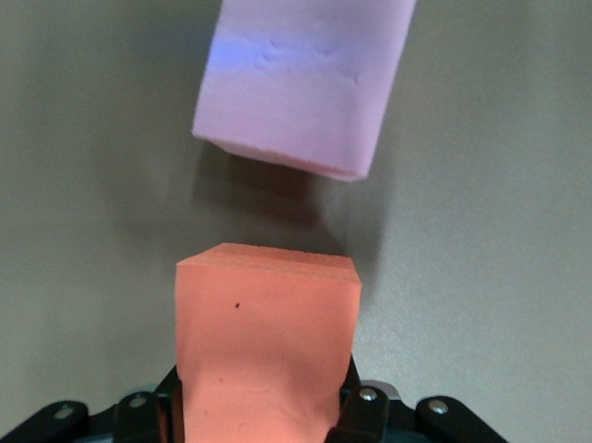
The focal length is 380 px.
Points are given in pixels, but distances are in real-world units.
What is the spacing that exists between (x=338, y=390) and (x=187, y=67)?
0.505 feet

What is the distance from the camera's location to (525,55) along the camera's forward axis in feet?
0.565

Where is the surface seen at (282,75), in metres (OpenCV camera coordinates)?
(-0.004, -0.047, 0.121)

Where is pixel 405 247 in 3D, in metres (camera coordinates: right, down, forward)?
(0.052, 0.012, 0.182)

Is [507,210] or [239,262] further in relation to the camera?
[507,210]

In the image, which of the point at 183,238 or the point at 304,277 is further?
the point at 183,238

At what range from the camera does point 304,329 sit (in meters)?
0.116

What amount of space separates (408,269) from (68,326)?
0.568 feet

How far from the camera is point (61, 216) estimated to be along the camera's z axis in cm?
18.7

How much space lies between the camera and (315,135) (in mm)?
121

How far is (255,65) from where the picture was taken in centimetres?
12.1

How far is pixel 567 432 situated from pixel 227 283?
0.620 feet

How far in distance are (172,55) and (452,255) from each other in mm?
164

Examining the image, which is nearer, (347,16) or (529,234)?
(347,16)

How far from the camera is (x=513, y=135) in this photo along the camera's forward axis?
175 millimetres

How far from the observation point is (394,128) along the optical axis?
17.7cm

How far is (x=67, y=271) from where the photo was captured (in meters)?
0.190

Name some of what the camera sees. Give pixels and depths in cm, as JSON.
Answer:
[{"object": "orange block", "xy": [266, 346], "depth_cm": 11.7}]
